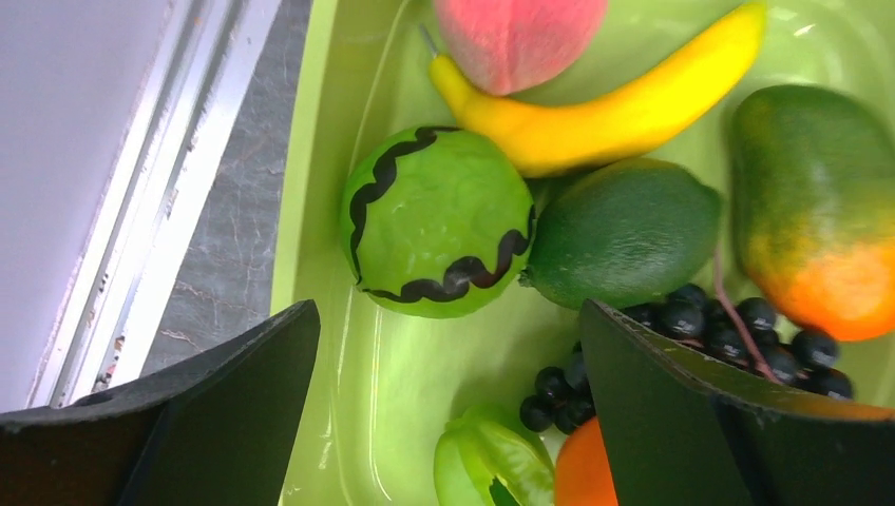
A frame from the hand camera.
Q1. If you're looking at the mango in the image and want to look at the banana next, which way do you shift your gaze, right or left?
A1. left

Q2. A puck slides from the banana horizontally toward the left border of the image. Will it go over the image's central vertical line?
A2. yes

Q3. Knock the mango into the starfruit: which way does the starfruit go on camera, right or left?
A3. left

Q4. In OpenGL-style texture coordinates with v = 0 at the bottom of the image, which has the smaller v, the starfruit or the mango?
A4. the starfruit

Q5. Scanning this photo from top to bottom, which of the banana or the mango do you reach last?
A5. the mango

